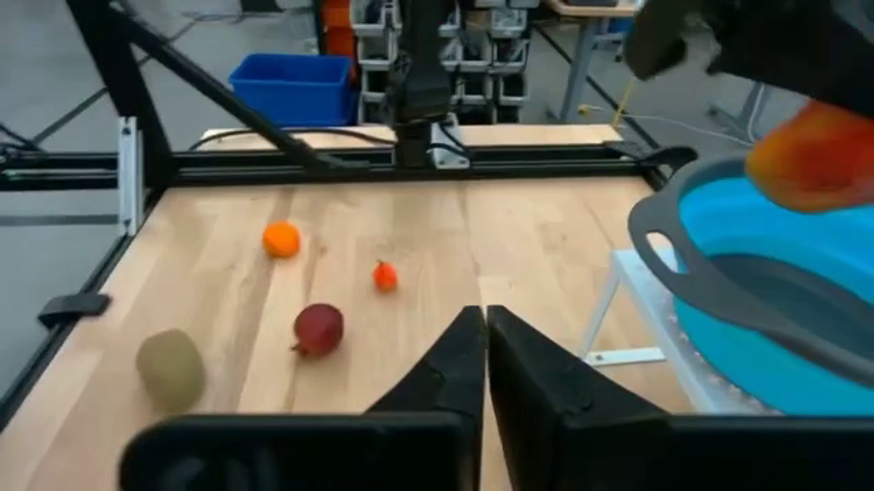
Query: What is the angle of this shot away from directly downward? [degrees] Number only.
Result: 49
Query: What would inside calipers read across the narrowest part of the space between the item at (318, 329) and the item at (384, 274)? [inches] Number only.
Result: 2.9
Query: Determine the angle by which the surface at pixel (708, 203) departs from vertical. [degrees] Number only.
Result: 33
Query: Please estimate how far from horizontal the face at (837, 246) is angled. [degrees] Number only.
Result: 64
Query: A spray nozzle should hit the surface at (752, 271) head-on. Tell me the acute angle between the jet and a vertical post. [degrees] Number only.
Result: 5
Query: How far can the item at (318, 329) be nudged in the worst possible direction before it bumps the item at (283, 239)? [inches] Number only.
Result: 5.0
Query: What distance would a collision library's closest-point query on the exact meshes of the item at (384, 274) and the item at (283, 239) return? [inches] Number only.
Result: 4.2
